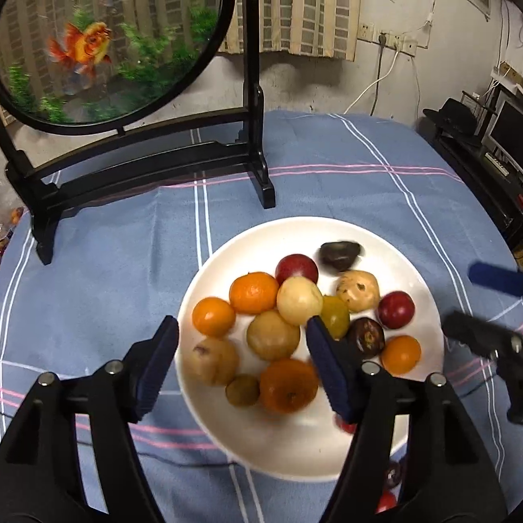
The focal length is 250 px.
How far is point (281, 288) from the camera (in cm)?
18.9
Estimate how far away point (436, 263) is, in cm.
24.6
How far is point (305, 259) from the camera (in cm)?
22.1
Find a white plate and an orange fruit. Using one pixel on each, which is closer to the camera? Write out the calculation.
White plate: at (302, 445), depth ≈ 15.6 cm
Orange fruit: at (253, 293), depth ≈ 20.2 cm
Compare the depths: 15.6 < 20.2
Answer: white plate
